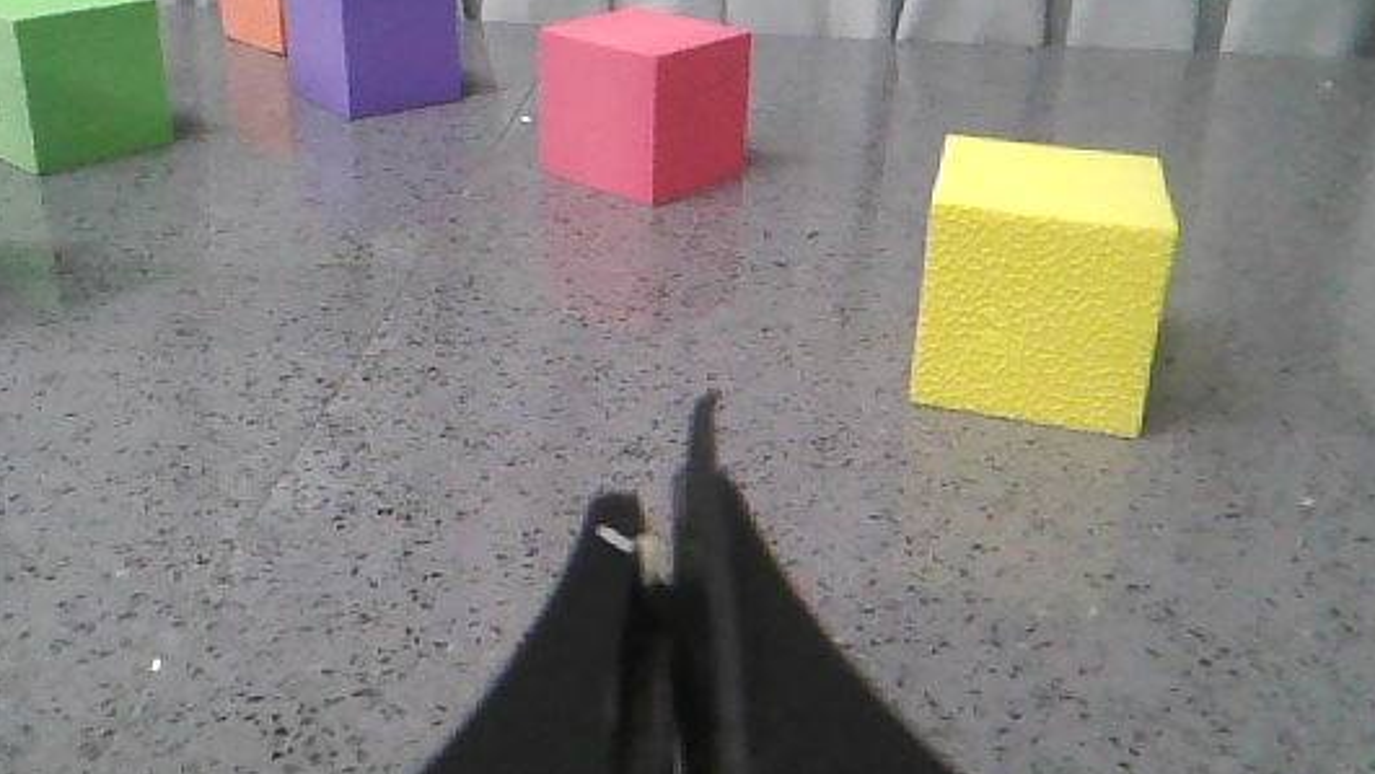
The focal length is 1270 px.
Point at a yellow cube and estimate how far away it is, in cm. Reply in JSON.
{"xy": [1052, 239], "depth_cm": 32.4}
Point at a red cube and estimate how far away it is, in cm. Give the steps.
Pixel: (643, 86)
Edge pixels: (542, 106), (747, 106)
Size in the image = 747 - 542 = 205 px
Actual size: about 8.3 cm
Distance from the camera = focal length * actual size / size in the image = 1270 * 8.3 / 205 = 51.4 cm
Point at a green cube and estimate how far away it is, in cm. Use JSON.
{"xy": [58, 60], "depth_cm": 50.0}
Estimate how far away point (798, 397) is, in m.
0.354
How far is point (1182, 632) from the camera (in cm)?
26.7
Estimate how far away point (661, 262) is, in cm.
44.2
